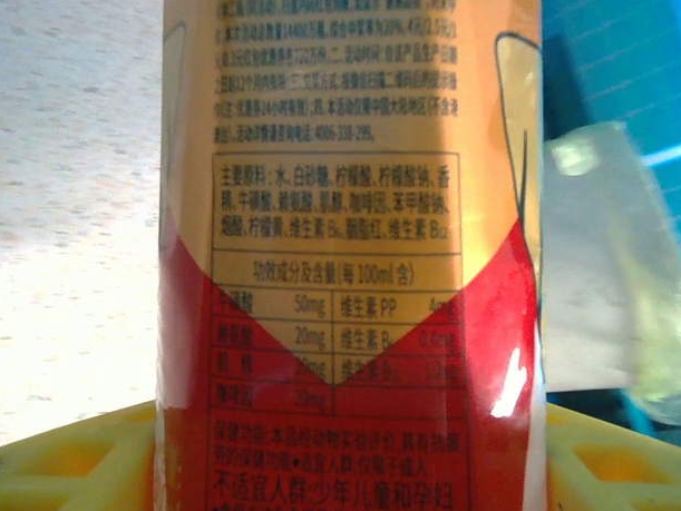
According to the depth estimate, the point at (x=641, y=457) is 6cm from the camera.
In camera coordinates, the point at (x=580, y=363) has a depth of 38cm.
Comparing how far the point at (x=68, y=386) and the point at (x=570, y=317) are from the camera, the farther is the point at (x=570, y=317).
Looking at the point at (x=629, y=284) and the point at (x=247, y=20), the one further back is the point at (x=629, y=284).
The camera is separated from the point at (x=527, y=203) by 6cm.
